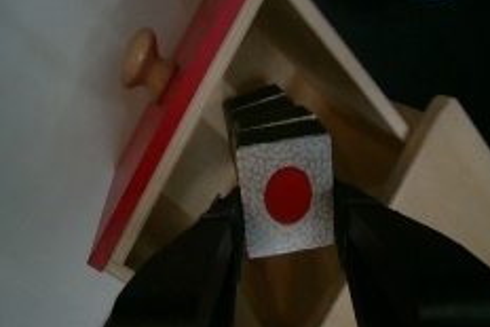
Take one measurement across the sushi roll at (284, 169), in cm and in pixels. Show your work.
Actual size ≈ 3.4 cm
Edges: (238, 176), (330, 163)
Size in the image = √((330 − 238)² + (176 − 163)²) = 93 px
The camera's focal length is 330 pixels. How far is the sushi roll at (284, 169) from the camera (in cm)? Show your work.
Distance = focal length × actual size / size in the image = 330 × 3.4 / 93 = 12.1 cm
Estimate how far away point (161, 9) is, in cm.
19.2
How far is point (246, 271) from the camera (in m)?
0.211
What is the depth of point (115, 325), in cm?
7.0
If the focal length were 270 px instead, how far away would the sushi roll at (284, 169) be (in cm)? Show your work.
Distance = focal length × actual size / size in the image = 270 × 3.4 / 93 = 9.9 cm
